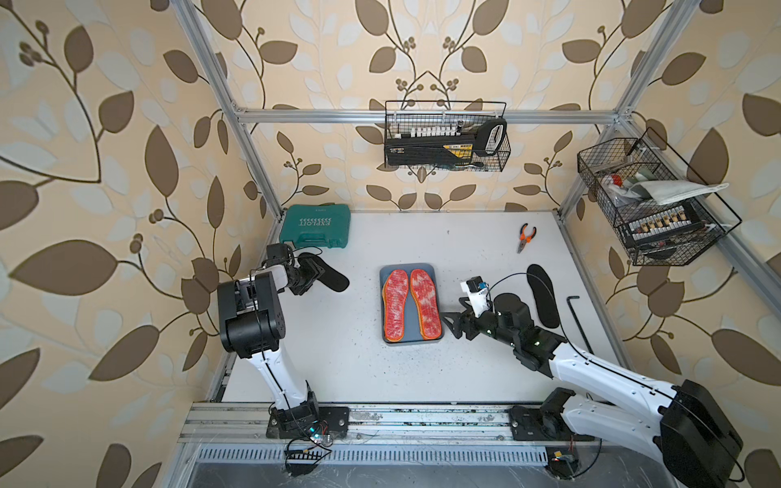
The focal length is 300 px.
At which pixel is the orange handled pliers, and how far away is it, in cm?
(524, 238), 113.1 cm
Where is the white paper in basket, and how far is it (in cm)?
(662, 191), 65.3 cm
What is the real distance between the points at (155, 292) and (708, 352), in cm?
124.4
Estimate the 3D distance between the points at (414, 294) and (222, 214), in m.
0.644
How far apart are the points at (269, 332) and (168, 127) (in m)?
0.560
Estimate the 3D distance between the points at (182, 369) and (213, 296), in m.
0.200
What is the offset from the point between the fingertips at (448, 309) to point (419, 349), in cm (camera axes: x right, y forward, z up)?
-7.5, 7.1, -13.3
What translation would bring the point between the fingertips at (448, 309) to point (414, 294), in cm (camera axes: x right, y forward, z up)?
-8.6, 15.6, 1.4
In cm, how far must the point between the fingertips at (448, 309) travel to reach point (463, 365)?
18.1
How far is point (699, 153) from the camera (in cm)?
70.5
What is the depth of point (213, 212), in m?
0.856
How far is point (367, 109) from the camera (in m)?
0.933
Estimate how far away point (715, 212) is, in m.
0.651
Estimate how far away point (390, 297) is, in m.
0.950
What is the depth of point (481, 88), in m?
0.885
